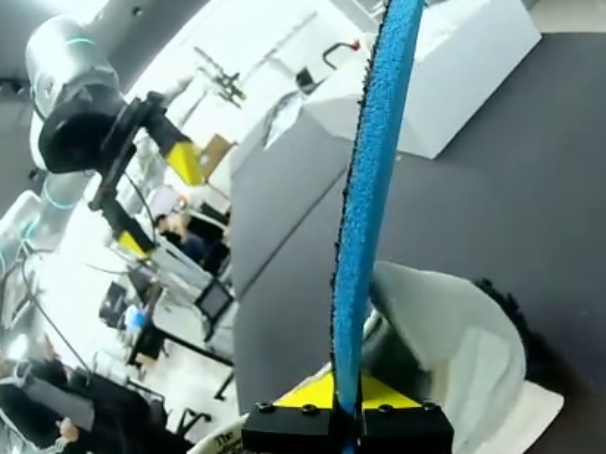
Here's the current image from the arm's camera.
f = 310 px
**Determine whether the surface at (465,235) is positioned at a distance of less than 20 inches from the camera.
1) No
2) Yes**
2)

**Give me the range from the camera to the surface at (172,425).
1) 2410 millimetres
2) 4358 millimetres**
1)

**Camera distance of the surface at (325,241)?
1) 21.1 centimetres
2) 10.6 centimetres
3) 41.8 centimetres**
3)

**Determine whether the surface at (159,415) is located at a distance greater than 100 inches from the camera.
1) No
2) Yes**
1)

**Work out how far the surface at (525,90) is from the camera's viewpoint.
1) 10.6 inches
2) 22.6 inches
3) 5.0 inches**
1)

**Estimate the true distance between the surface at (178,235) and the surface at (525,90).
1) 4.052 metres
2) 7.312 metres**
1)

